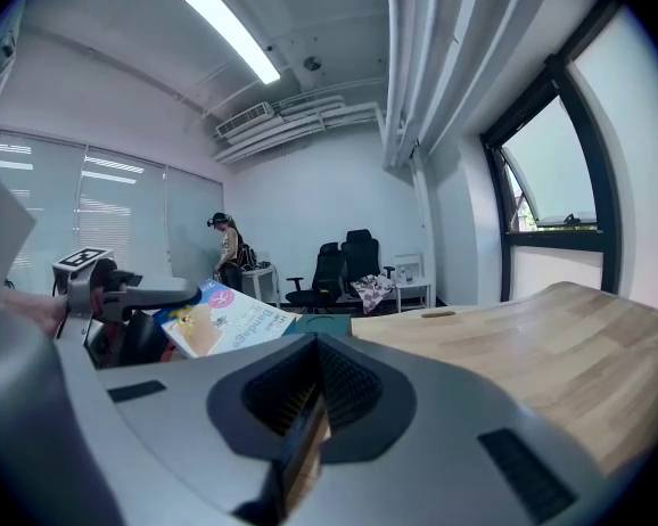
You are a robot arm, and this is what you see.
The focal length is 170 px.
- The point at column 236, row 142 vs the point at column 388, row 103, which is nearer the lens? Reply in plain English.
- Between the point at column 236, row 142 and the point at column 388, row 103, the one more in the foreground is the point at column 388, row 103.
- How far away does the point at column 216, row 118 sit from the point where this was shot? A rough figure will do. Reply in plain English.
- Measured from the camera, the point at column 216, row 118 is 225 cm away.
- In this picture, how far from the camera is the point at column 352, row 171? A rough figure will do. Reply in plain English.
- Looking through the camera, the point at column 352, row 171 is about 237 cm away.
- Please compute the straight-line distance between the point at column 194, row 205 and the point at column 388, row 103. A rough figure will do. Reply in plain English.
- The estimated distance from the point at column 388, row 103 to the point at column 194, row 205 is 284 cm.
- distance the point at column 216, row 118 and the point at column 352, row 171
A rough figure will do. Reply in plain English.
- The 3D distance between the point at column 216, row 118 and the point at column 352, row 171 comes to 283 cm.
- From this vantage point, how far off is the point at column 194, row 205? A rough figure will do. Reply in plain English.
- The camera sees the point at column 194, row 205 at a depth of 214 cm.
